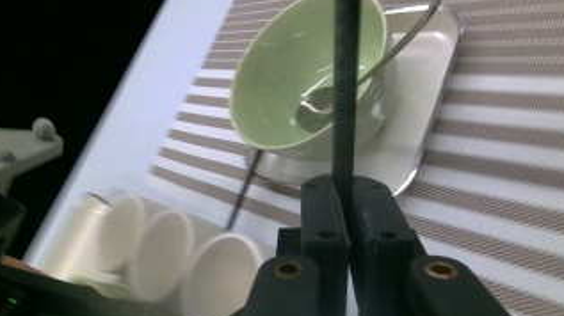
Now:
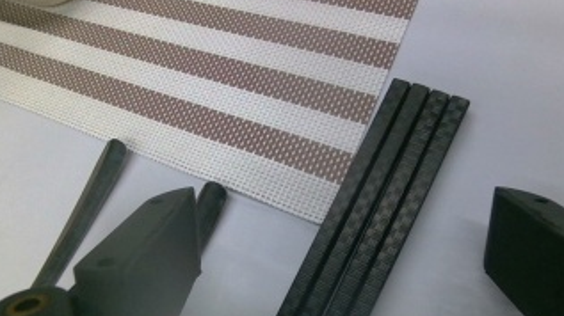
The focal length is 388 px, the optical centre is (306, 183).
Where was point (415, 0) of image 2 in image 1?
out of view
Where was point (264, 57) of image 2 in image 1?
out of view
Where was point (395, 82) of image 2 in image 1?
out of view
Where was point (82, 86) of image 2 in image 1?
hidden
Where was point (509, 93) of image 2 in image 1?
out of view
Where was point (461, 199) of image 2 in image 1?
out of view
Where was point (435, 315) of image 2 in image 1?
out of view
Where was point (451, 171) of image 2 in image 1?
out of view
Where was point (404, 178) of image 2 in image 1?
out of view
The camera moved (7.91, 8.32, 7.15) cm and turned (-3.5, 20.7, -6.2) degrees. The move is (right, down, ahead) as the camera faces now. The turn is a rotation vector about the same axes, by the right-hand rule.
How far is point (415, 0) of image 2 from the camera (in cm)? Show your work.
Same point in image 1: out of view, so can't triangulate
Estimated depth ≈ 14.4 cm
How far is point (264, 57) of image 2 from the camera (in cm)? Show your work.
Same point in image 1: out of view, so can't triangulate
Estimated depth ≈ 14.9 cm
